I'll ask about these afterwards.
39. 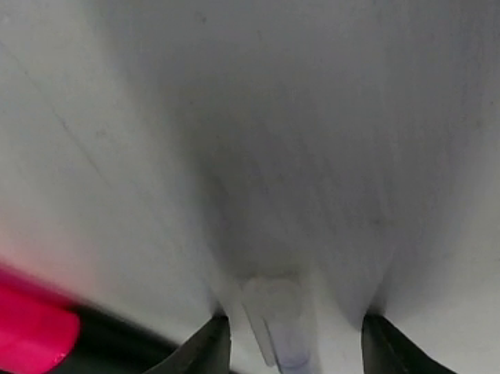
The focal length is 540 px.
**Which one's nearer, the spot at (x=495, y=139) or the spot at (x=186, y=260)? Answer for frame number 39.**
the spot at (x=495, y=139)

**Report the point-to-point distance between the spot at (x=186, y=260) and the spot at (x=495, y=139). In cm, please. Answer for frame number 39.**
6.8 centimeters

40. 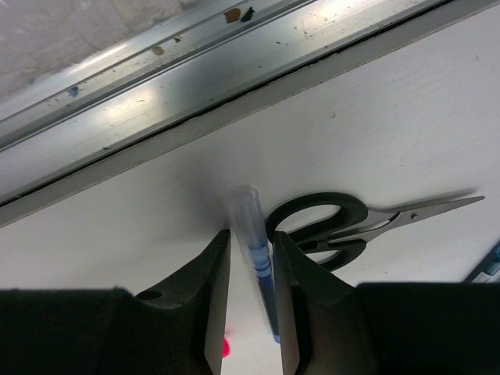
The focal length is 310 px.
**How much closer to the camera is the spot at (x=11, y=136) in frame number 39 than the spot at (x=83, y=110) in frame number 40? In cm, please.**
2.5 centimeters

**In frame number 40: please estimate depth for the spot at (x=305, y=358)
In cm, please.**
6.4 centimeters

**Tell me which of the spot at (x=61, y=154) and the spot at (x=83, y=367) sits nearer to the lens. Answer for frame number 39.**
the spot at (x=61, y=154)

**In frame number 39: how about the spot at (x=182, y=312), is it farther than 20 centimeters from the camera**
no

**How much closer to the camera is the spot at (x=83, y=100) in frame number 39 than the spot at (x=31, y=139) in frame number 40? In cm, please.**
3.5 centimeters

